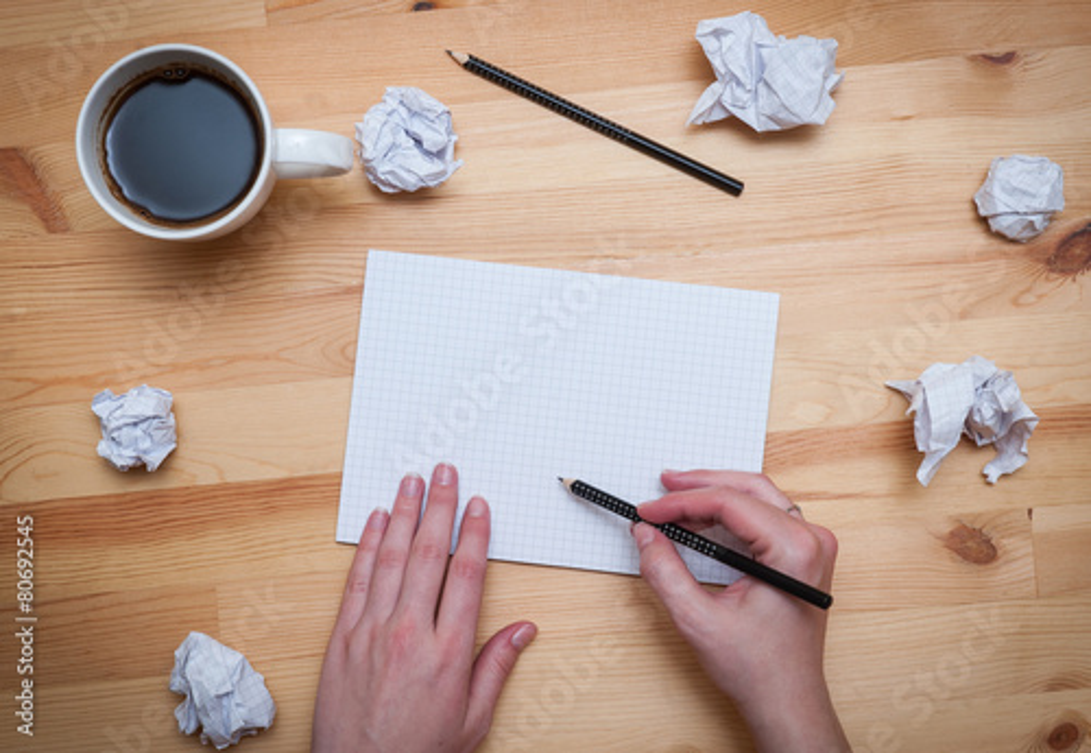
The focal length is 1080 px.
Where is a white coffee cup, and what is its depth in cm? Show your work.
Position in the image: (271, 160)
Edge pixels: (77, 123), (350, 166)
Size in pixels = √((350 − 77)² + (166 − 123)²) = 276 px
Real size ≈ 12.4 cm
Depth = focal length × real size / size in pixels = 1080 × 12.4 / 276 = 48.5 cm
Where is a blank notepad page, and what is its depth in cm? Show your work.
Position in the image: (550, 396)
Edge pixels: (354, 396), (764, 400)
Size in pixels = √((764 − 354)² + (400 − 396)²) = 410 px
Real size ≈ 20.5 cm
Depth = focal length × real size / size in pixels = 1080 × 20.5 / 410 = 54.0 cm
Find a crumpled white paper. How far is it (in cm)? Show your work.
Position in the image: (764, 75)
Edge pixels: (697, 40), (832, 90)
Size in pixels = √((832 − 697)² + (90 − 40)²) = 144 px
Real size ≈ 7.1 cm
Depth = focal length × real size / size in pixels = 1080 × 7.1 / 144 = 53.2 cm
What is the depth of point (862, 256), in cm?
54.3
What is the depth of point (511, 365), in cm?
53.6
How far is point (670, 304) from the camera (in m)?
0.539
